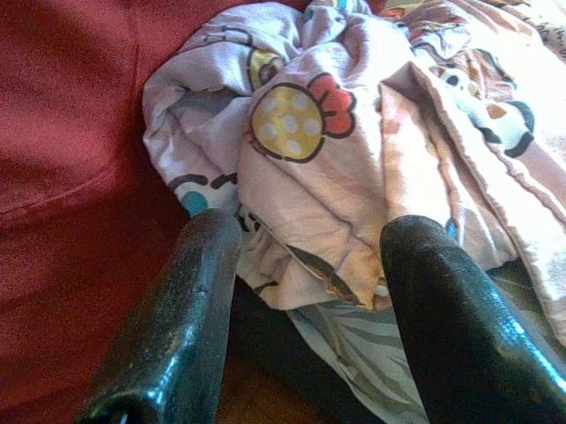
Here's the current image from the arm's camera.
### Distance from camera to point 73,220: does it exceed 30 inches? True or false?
false

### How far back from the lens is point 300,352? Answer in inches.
That's 16.4 inches.

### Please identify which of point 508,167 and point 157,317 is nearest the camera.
Point 157,317 is nearer.

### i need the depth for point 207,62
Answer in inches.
I'd say 11.7 inches.

